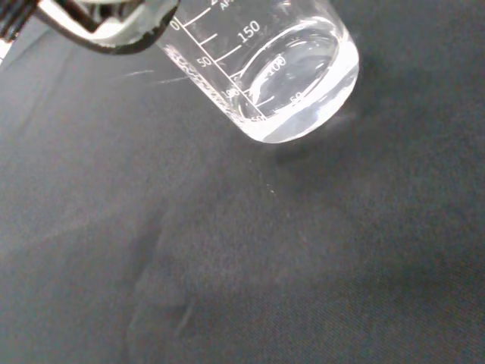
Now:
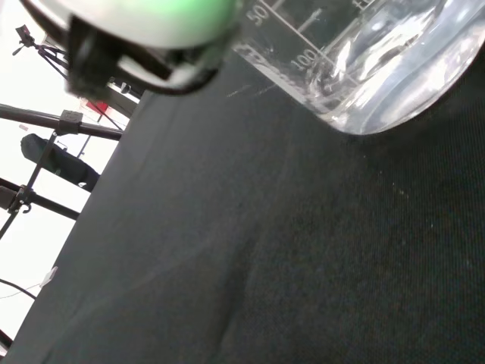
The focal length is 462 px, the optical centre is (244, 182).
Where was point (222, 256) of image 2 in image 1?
[132, 221]
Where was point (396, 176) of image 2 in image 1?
[270, 179]
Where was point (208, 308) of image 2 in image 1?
[122, 260]
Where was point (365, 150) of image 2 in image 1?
[251, 157]
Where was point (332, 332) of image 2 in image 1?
[223, 277]
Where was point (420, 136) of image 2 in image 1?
[287, 155]
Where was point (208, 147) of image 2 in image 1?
[109, 120]
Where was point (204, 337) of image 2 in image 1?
[120, 282]
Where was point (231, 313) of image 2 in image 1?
[144, 265]
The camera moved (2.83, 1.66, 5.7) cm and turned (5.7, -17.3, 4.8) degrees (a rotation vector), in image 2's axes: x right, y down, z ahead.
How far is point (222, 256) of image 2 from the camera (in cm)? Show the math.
Match in image 1: (132, 221)
Lens distortion: small
Corrected for the turn = (132, 221) rotated by (-5.7, 17.3, -4.8) degrees = (279, 270)
Shift in x = 279 - 222 = 57 px
Pixels from centre = 279 - 244 = 35 px
Depth = (focal length * move right - pixels from centre * move ahead) / shift = (462 * 2.83 - 35 * 5.7) / 57 = (1307.46 - 199.5) / 57 = 1107.96 / 57 = 19.4 cm
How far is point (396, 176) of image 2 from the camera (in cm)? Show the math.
Match in image 1: (270, 179)
Lens distortion: small
Corrected for the turn = (270, 179) rotated by (-5.7, 17.3, -4.8) degrees = (419, 218)
Shift in y = 218 - 176 = 42 px
Pixels from centre = 218 - 182 = 36 px
Depth = (focal length * move down - pixels from centre * move ahead) / shift = (462 * 1.66 - 36 * 5.7) / 42 = (766.92 - 205.2) / 42 = 561.72 / 42 = 13.4 cm
